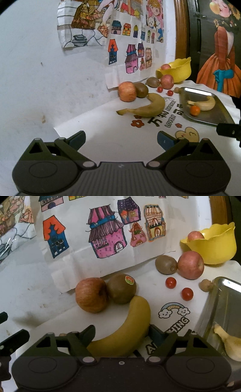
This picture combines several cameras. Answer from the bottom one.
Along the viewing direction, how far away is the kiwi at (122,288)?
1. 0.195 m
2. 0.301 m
1. 0.195 m
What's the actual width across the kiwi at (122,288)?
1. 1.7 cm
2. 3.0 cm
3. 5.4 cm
3. 5.4 cm
